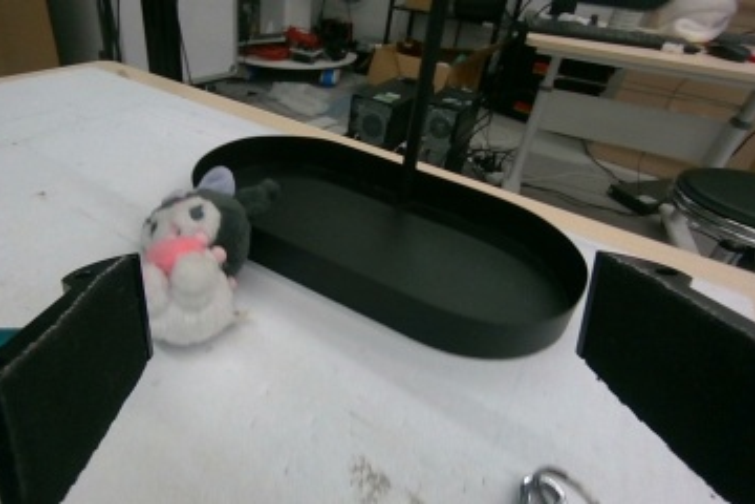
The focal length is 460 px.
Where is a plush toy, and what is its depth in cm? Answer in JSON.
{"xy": [196, 229], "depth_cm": 25.4}
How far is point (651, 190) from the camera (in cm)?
195.4
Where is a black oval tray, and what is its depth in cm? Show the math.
Location: (437, 257)
Opposite edges: (196, 169), (568, 312)
Apparent size = √((568 − 196)² + (312 − 169)²) = 399 px
Actual size ≈ 29.4 cm
Distance = focal length × actual size / apparent size = 460 × 29.4 / 399 = 33.9 cm
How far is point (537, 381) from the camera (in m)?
0.251
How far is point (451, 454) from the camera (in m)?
0.211
